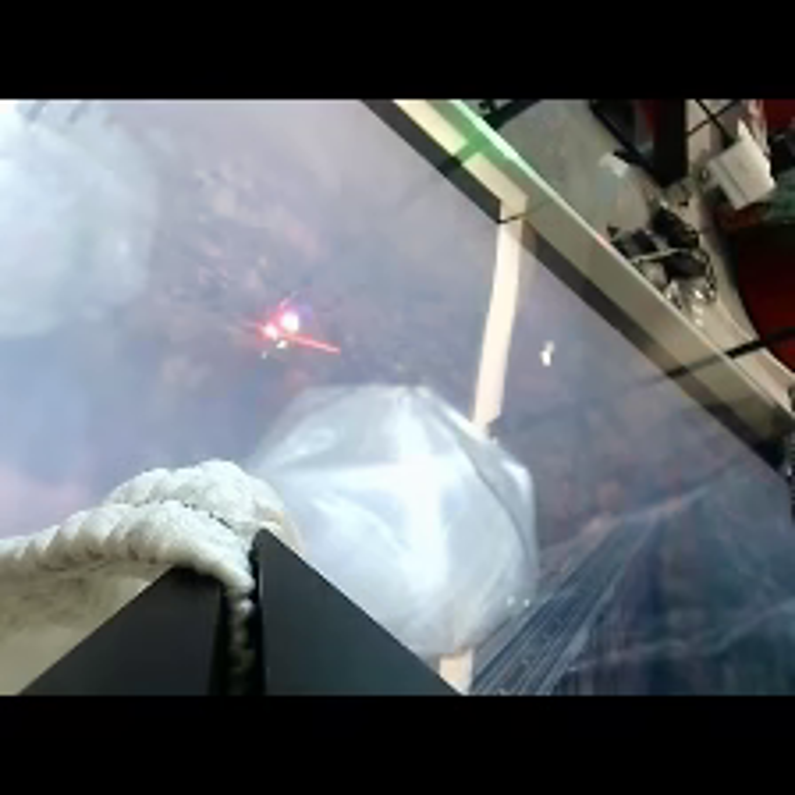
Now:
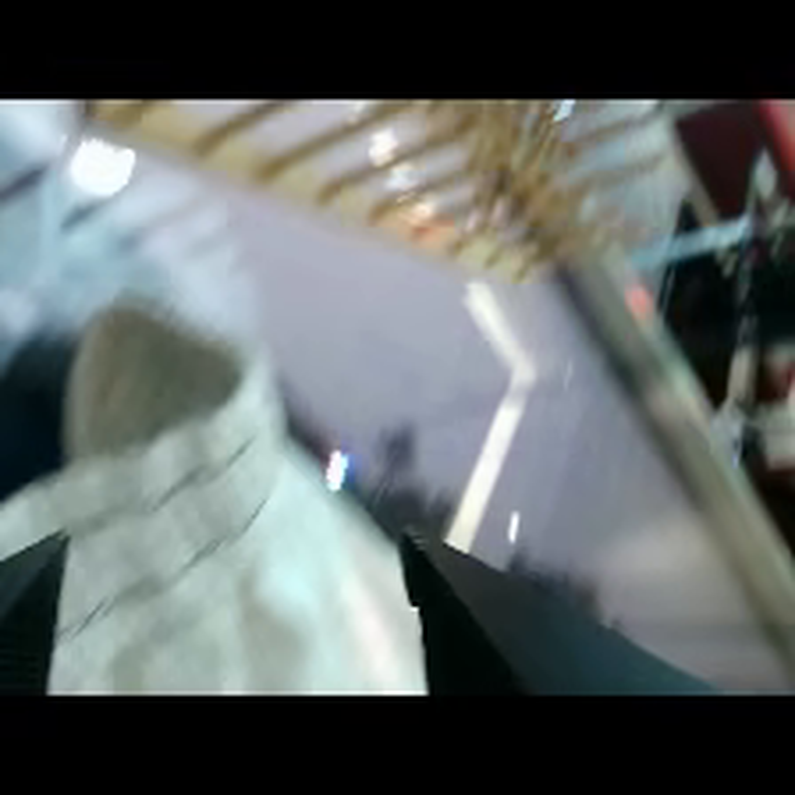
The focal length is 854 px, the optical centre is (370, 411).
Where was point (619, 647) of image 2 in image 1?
on the gripper
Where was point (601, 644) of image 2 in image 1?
on the gripper
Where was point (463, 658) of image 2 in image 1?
on the gripper
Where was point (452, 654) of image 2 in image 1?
on the gripper
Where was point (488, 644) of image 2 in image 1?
on the gripper
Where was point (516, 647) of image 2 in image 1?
on the gripper
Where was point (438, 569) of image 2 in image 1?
on the gripper
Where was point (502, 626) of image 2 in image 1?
on the gripper
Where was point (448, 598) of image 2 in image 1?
on the gripper
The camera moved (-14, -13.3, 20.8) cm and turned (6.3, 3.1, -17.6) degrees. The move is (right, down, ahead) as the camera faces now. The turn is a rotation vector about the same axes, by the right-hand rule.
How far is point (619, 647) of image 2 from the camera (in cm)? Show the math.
In image 1: it moves with the camera, so can't triangulate
Depth ≈ 11.4 cm
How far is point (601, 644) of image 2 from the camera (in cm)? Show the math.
In image 1: it moves with the camera, so can't triangulate
Depth ≈ 11.4 cm
